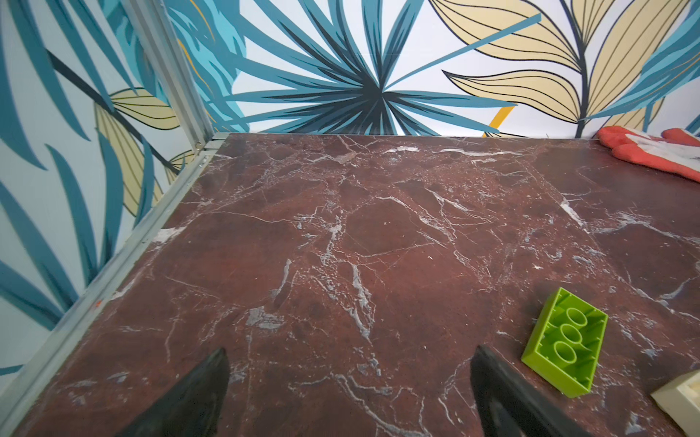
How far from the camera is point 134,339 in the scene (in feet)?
0.64

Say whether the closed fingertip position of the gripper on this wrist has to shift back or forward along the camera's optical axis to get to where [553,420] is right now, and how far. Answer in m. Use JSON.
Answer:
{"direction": "back", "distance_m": 0.034}

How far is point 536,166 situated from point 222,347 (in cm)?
42.5

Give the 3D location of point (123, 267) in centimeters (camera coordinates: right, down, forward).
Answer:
(-22.4, 4.6, 24.3)

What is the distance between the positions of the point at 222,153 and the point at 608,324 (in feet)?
1.55

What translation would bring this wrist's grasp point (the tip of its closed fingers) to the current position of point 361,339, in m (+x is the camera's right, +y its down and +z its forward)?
(0.010, 0.039, 0.098)

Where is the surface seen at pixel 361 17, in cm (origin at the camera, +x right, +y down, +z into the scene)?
(1.6, -25.7, 33.4)

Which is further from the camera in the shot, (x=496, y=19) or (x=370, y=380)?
(x=496, y=19)

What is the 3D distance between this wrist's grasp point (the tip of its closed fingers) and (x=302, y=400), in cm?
10.3

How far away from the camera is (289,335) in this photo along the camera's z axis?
0.20 meters

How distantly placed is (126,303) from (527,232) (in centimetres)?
39.7

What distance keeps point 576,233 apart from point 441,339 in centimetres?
20.1

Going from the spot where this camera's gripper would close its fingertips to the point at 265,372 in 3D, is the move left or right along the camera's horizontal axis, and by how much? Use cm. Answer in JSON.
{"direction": "left", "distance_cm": 6.2}

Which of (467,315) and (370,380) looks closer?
(370,380)

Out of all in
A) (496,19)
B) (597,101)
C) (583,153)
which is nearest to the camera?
(496,19)

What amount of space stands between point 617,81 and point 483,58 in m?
0.22

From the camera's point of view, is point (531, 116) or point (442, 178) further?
point (531, 116)

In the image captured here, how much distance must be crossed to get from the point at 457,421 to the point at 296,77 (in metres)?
0.43

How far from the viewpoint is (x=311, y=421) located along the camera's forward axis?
0.524 ft

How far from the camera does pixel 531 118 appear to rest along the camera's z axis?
416 millimetres

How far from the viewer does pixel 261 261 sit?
0.24m

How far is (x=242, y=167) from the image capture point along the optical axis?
1.141ft

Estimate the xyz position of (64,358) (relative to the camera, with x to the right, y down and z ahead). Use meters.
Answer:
(-0.217, 0.100, 0.186)

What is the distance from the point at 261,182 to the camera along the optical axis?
325 millimetres

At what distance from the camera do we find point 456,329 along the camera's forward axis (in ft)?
0.65

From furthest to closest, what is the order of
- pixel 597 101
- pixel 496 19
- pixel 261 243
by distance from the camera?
pixel 597 101 → pixel 496 19 → pixel 261 243

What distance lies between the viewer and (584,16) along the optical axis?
0.33m
